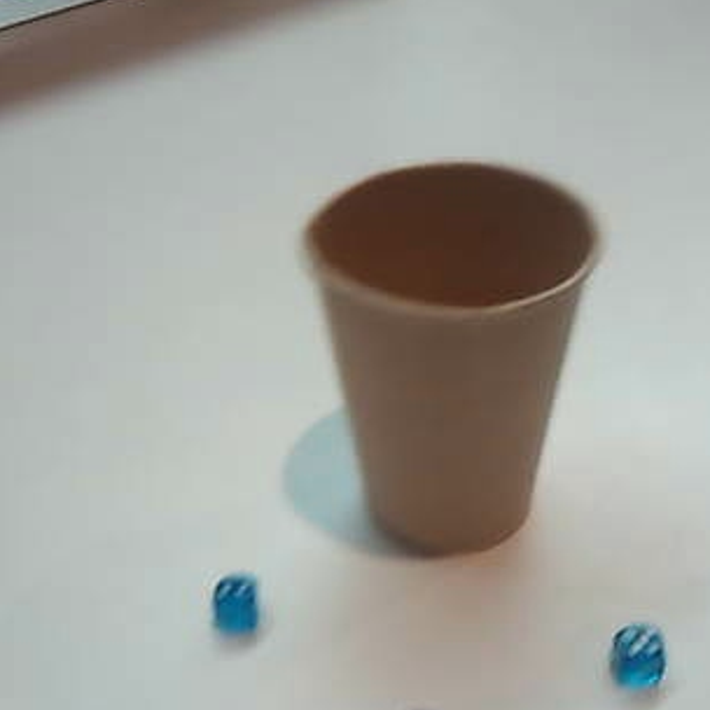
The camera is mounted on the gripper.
Q1. I'm curious how long the paper cup near (449, 265) is. Report lengths in millimeters. Number only.
A1. 109

Q2. What is the distance between the camera and the paper cup near (449, 265) in millimeters? Number only.
A2. 313

Q3. Is the paper cup near (449, 265) more than 40 mm in width? Reply YES or NO.
A3. YES

